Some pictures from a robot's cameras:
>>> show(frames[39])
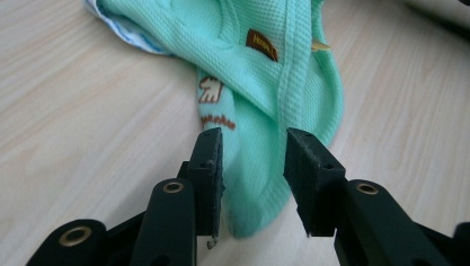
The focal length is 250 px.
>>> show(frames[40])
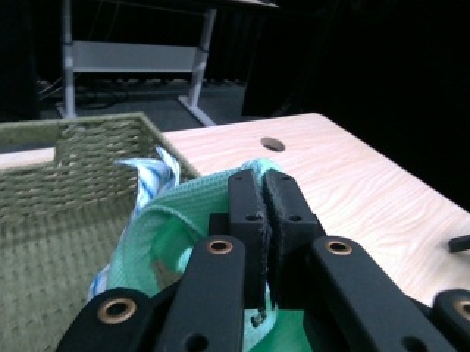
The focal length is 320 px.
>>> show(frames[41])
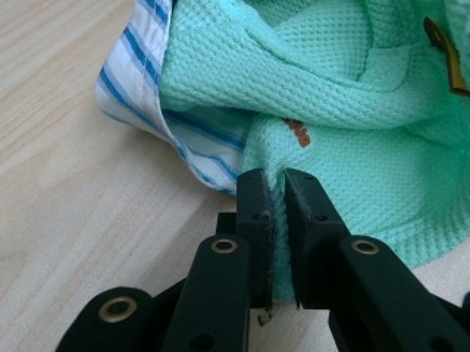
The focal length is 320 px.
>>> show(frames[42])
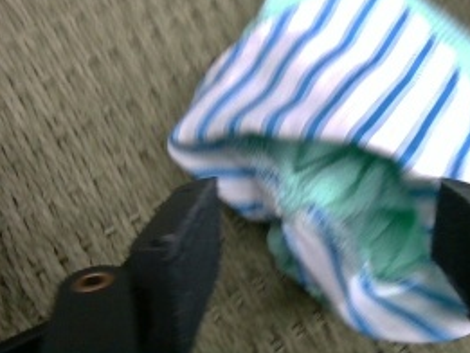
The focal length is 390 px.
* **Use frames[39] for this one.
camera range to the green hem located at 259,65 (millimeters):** 160
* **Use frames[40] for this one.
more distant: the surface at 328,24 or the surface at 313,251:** surface at 328,24
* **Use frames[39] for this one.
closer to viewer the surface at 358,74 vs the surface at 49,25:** surface at 49,25
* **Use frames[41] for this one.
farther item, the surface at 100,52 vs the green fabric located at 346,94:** surface at 100,52
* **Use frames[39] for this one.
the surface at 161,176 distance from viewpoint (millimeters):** 139
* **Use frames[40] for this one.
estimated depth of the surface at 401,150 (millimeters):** 1504
